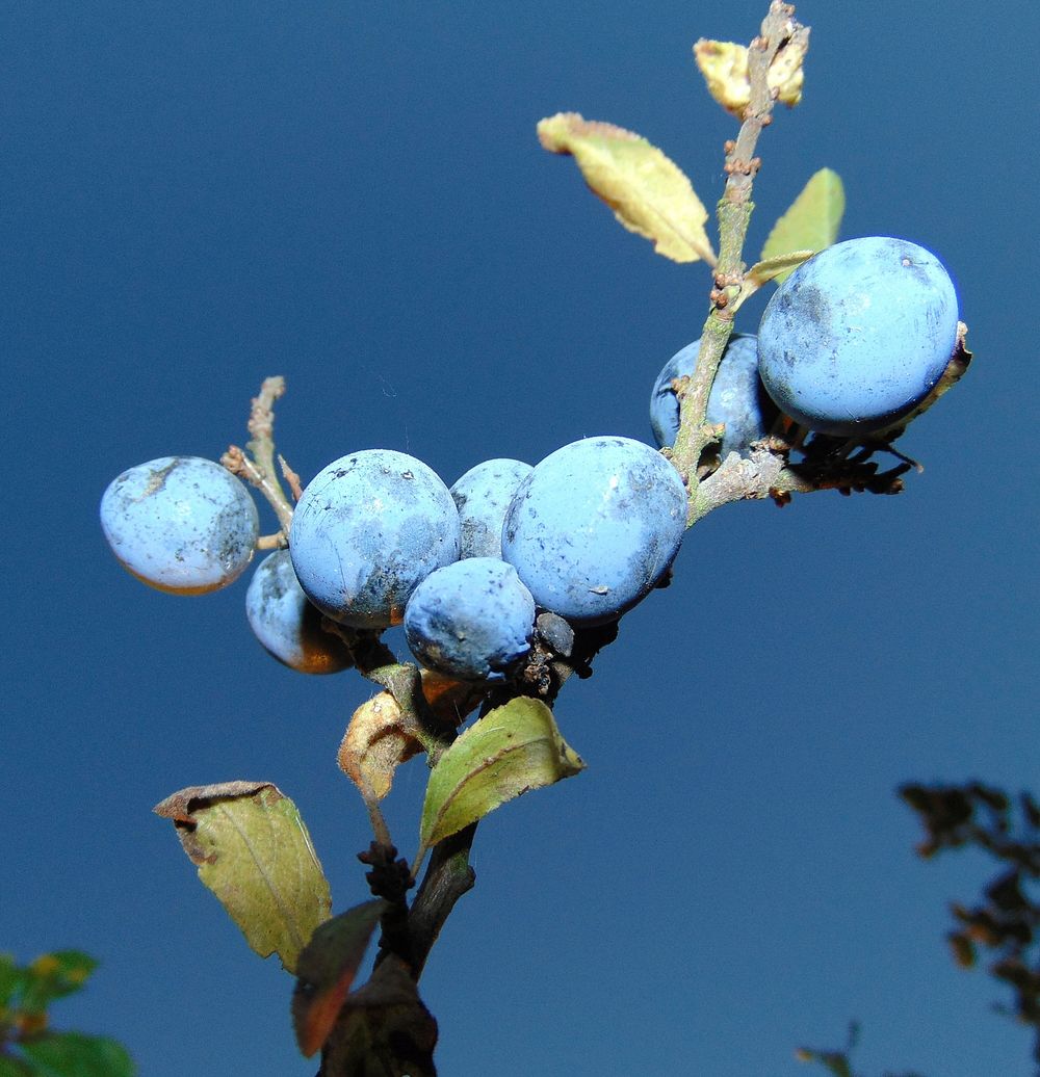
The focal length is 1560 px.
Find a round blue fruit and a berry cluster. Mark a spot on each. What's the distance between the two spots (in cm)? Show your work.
Round blue fruit: at (858, 336), depth ~ 10.9 cm
Berry cluster: at (547, 509), depth ~ 10.6 cm
Difference across the image ~ 2.5 cm
Depth difference = 10.9 - 10.6 = 0.3 cm
Total distance = sqrt(difference across the image**2 + depth difference**2) = sqrt(2.5**2 + 0.3**2) = 2.5 cm
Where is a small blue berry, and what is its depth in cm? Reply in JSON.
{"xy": [471, 620], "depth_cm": 10.2}
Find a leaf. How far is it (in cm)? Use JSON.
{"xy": [254, 862], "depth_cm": 11.4}
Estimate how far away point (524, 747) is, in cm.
10.5
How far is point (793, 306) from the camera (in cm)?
11.2
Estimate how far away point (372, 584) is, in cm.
11.0
